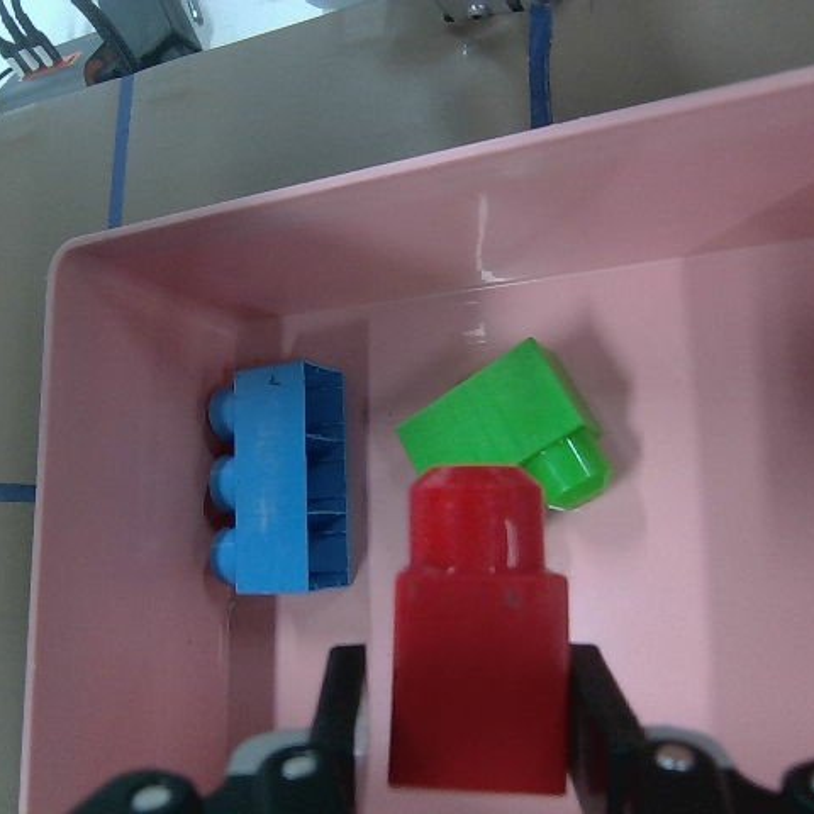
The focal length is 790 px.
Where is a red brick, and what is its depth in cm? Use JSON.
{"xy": [477, 626], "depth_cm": 14.0}
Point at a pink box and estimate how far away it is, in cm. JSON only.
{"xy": [674, 187], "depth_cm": 24.3}
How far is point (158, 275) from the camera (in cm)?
31.6
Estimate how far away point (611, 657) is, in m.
0.29
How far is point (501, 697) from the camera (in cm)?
13.7
